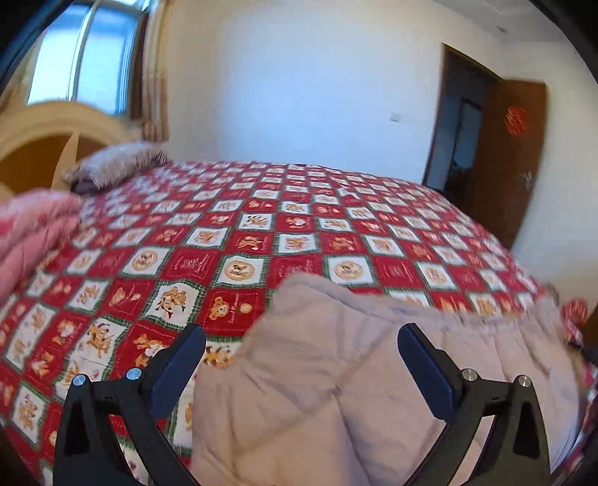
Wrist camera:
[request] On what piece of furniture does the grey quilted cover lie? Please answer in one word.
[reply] Bed
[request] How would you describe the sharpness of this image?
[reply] Somewhat soft and slightly blurry.
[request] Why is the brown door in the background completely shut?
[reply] The brown door is not shut; it is standing open.
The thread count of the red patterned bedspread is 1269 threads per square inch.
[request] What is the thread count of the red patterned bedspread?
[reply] The thread count of the red patterned bedspread is 1269 threads per square inch.
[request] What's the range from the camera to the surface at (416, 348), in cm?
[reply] 8.3
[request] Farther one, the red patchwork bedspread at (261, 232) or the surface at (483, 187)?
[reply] surface at (483, 187)
